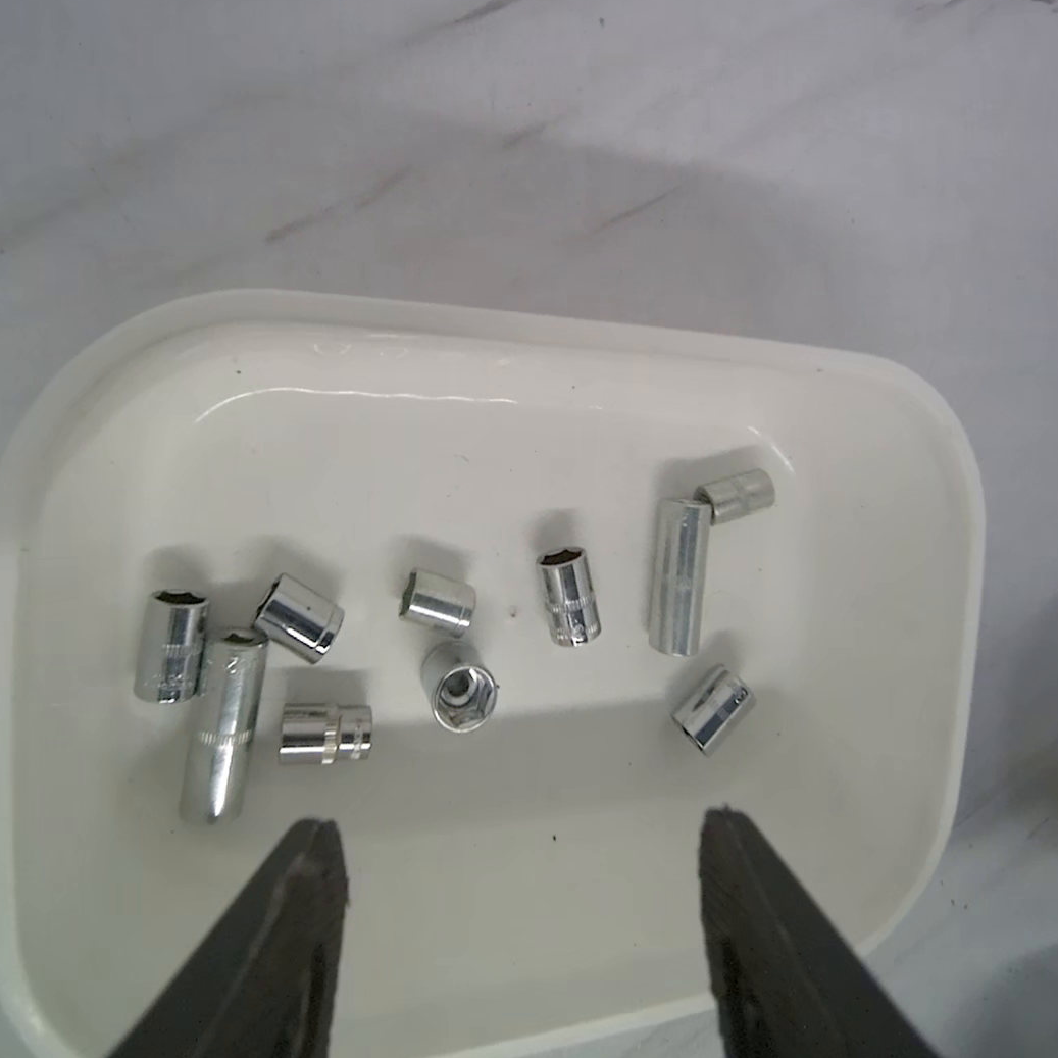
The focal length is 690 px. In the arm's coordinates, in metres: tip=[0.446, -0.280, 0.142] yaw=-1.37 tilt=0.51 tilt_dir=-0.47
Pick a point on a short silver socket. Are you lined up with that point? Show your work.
Short silver socket: at (439, 600)
Going straight down, the gripper lands at: (362, 598)
Offset right in the image ≈ 0.023 m
Offset up in the image ≈ -0.002 m
Image right, in the arm's axes = (cos(yaw), sin(yaw)) = (cos(-1.37), sin(-1.37)) = (0.199, -0.980)
Image up, in the arm's axes = (-sin(yaw), cos(yaw)) = (0.980, 0.199)
Move = offset right · image right + offset up · image up = 0.023 · (0.199, -0.980) + (-0.002) · (0.980, 0.199) = (0.003, -0.023) m
Target = tip + move = (0.446, -0.280) + (0.003, -0.023) = (0.449, -0.303) m
Distance to move = √(0.003² + (-0.023)²) = 0.023 m
Lined up (within 0.02 m)? 0.023 ≥ 0.02, so no
